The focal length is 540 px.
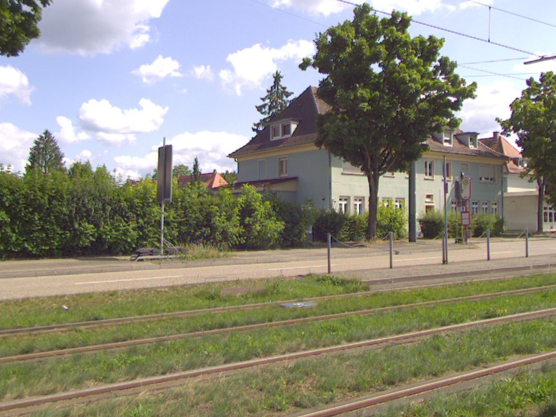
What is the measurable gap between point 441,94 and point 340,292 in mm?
23244

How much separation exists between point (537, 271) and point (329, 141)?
18.1 meters

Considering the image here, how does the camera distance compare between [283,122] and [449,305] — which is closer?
[449,305]

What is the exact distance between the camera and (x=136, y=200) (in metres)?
21.3

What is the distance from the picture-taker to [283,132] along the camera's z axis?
39151 mm

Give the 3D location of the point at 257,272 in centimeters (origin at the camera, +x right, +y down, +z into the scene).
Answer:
(-47, 136, 1201)

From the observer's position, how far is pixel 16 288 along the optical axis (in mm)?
8700

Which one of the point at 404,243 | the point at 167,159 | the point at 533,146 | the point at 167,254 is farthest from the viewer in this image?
the point at 533,146

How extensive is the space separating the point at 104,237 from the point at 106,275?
9132 millimetres

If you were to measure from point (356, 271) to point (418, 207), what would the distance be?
88.1 ft

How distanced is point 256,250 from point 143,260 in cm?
485

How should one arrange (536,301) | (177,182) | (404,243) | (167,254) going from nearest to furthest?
(536,301) → (167,254) → (177,182) → (404,243)

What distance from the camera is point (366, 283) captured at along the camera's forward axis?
11001mm

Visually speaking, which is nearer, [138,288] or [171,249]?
[138,288]

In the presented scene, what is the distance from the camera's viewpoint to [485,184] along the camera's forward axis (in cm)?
4732

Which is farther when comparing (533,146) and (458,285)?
(533,146)

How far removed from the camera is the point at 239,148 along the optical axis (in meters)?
43.5

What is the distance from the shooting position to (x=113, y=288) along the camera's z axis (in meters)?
9.46

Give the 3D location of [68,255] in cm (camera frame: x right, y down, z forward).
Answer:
(-671, 145, 1660)

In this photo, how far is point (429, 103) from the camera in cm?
2805

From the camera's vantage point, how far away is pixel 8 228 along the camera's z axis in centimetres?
1819

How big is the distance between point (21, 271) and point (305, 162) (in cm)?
2615

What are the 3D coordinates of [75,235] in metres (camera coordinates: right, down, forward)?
(-7.73, 0.99, 19.70)
